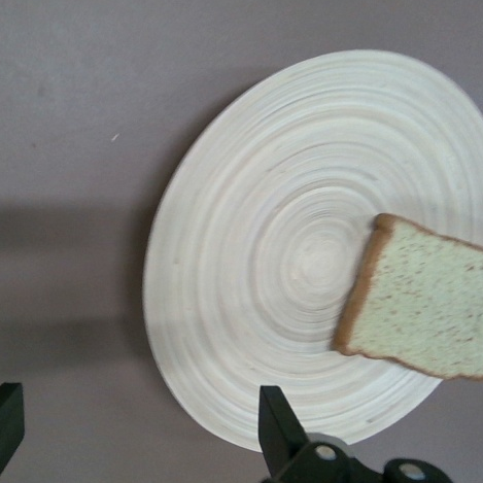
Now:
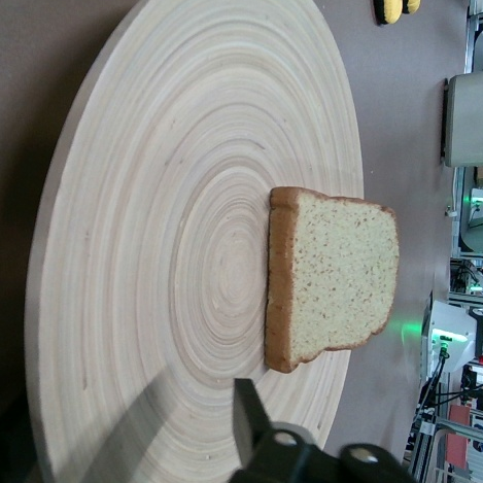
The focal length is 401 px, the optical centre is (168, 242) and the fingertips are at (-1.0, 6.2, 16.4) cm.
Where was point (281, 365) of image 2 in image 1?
[339, 346]
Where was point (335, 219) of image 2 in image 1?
[438, 255]
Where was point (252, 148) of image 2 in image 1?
[362, 177]
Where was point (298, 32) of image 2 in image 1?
[424, 96]
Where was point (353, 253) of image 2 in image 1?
[455, 292]
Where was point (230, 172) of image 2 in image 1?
[332, 189]
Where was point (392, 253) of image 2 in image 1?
out of view
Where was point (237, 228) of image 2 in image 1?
[331, 231]
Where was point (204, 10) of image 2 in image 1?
[314, 83]
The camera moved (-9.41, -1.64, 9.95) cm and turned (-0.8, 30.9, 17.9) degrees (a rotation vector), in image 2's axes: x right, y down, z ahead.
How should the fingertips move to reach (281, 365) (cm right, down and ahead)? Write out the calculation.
Match in image 1: (339, 346)
Lens distortion: small
With the camera's turn undone = (339, 346) rotated by (0.8, -30.9, -17.9) degrees = (137, 311)
Shift in x = 137 - 281 = -144 px
Pixels from centre = 137 - 168 = -31 px
Depth = (focal length × move right - pixels from centre × move ahead) / shift = (401 × (-9.41) - (-31) × 9.95) / (-144) = (-3773.41 - (-308.45)) / (-144) = -3464.96 / (-144) = 24.1 cm
Right of the camera = (x - centre x) × depth / focal length = (281 - 168) × 24.1 / 401 = 6.8 cm
Down from the camera = (y - centre y) × depth / focal length = (365 - 242) × 24.1 / 401 = 7.4 cm
Offset = (right, down, depth) - fingertips = (6.8, 7.4, 24.1) - (-1.0, 6.2, 16.4) = (7.8, 1.2, 7.7) cm
Is that point where the fingertips would close? no
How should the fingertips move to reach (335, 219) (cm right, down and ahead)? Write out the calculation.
Match in image 1: (438, 255)
Lens distortion: small
With the camera's turn undone = (438, 255) rotated by (0.8, -30.9, -17.9) degrees = (184, 209)
Shift in x = 184 - 335 = -151 px
Pixels from centre = 184 - 168 = 16 px
Depth = (focal length × move right - pixels from centre × move ahead) / shift = (401 × (-9.41) - 16 × 9.95) / (-151) = (-3773.41 - 159.2) / (-151) = -3932.61 / (-151) = 26.0 cm
Right of the camera = (x - centre x) × depth / focal length = (335 - 168) × 26.0 / 401 = 10.8 cm
Down from the camera = (y - centre y) × depth / focal length = (219 - 242) × 26.0 / 401 = -1.5 cm
Offset = (right, down, depth) - fingertips = (10.8, -1.5, 26.0) - (-1.0, 6.2, 16.4) = (11.8, -7.7, 9.6) cm
Is that point where the fingertips would close? no
